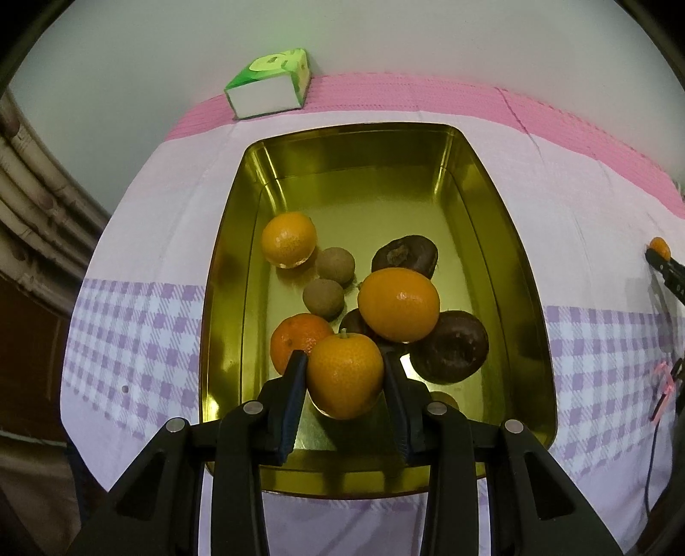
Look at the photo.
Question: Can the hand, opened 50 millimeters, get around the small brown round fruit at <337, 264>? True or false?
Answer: true

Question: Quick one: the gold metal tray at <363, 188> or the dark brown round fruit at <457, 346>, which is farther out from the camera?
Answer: gold metal tray

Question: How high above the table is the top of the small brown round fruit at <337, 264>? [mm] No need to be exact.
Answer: 20

